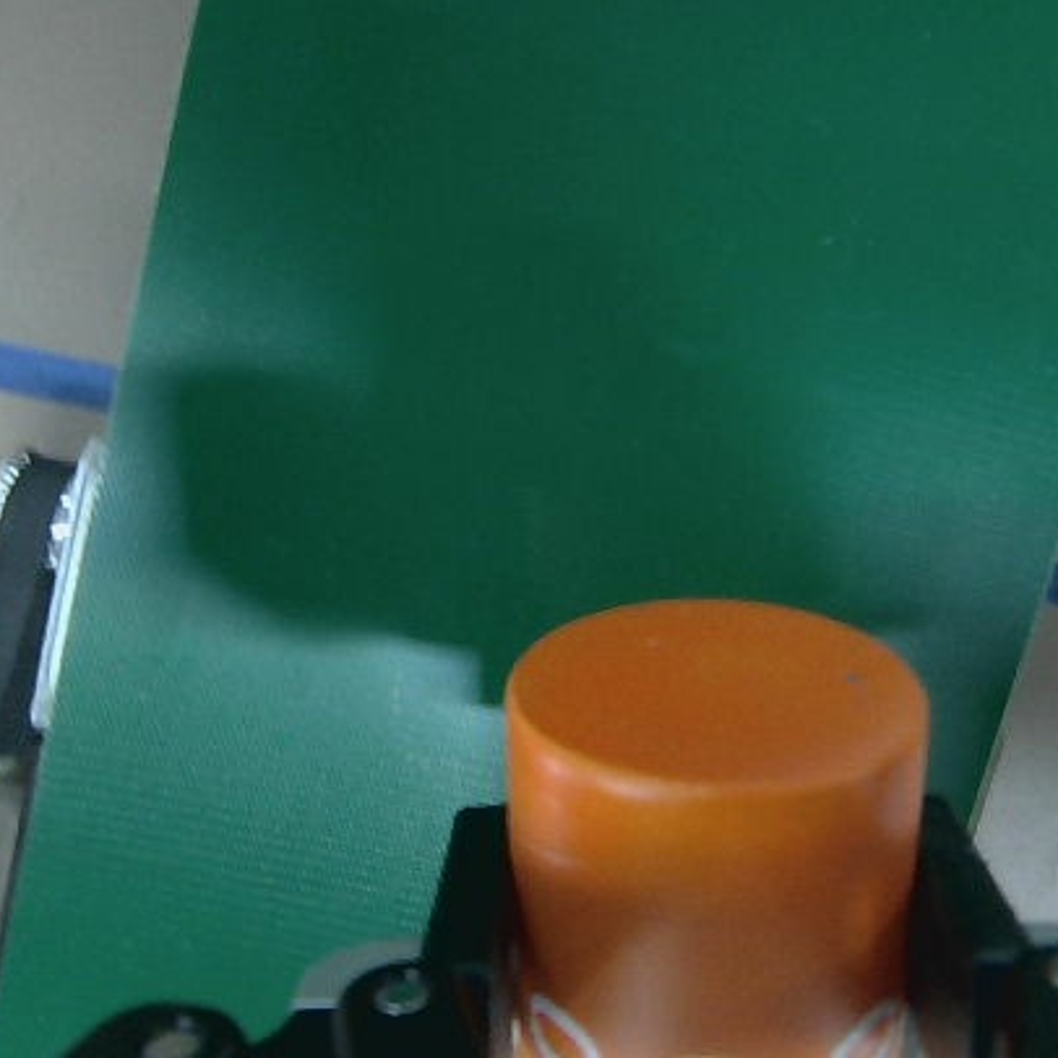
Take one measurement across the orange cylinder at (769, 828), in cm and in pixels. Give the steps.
Physical size ≈ 4.3 cm
Edge pixels: (509, 828), (915, 828)
Size in pixels = 915 − 509 = 406 px
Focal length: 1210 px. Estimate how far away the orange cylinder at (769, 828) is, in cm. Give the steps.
Depth = focal length × physical size ÷ size in pixels = 1210 × 4.3 ÷ 406 = 12.8 cm
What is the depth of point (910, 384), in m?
0.19
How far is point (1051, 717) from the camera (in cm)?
27.5
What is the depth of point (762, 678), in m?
0.14
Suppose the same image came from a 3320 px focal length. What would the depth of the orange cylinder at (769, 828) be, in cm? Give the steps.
Depth = focal length × physical size ÷ size in pixels = 3320 × 4.3 ÷ 406 = 35.2 cm
